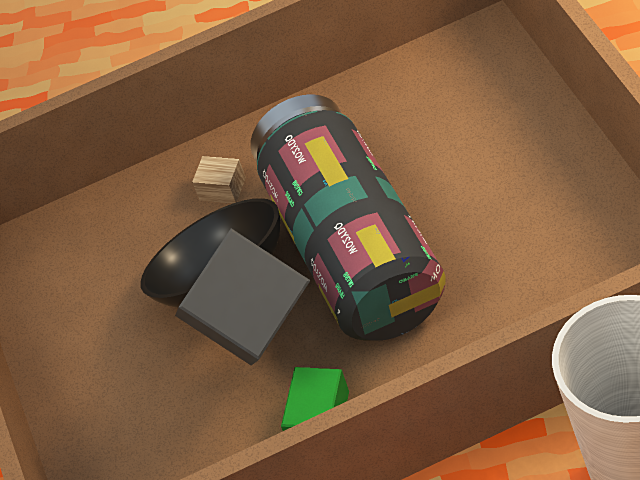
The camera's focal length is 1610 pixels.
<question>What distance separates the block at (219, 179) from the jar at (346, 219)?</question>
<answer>Around 0.13 m</answer>
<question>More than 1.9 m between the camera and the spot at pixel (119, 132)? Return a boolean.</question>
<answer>False</answer>
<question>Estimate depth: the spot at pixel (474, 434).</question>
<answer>Around 0.85 m</answer>
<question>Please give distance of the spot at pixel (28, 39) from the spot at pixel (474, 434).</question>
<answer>Around 0.47 m</answer>
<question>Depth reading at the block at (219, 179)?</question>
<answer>Around 0.98 m</answer>
